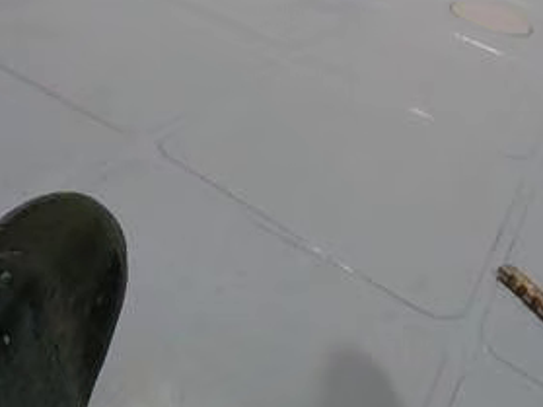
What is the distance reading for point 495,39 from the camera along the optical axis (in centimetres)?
41.4

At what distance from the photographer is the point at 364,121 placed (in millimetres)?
298

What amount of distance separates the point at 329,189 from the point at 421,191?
3.2 cm

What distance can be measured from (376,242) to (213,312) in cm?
6.0

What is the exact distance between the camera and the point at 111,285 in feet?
0.322

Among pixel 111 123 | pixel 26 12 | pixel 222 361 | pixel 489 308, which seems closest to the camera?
pixel 222 361

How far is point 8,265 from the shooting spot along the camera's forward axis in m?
0.077

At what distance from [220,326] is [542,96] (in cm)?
22.8

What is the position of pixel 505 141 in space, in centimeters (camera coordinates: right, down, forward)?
(9.2, -2.4, 30.5)

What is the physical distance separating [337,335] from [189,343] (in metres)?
0.036

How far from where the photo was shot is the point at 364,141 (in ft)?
0.930

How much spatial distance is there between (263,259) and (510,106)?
6.83 inches

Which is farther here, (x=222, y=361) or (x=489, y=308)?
(x=489, y=308)

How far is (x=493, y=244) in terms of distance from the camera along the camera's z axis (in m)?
0.240

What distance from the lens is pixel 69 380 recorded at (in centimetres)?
8.7

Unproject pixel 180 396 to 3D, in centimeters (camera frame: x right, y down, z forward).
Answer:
(-1.9, 4.0, 16.9)

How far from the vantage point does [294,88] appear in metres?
0.313

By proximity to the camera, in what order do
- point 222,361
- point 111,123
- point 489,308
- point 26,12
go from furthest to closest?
point 26,12
point 111,123
point 489,308
point 222,361

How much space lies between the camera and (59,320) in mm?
81

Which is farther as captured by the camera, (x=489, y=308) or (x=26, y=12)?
(x=26, y=12)

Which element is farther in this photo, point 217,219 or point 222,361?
point 217,219

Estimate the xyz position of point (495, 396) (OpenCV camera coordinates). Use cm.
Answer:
(5.2, 4.5, 18.4)

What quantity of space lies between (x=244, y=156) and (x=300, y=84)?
0.223ft
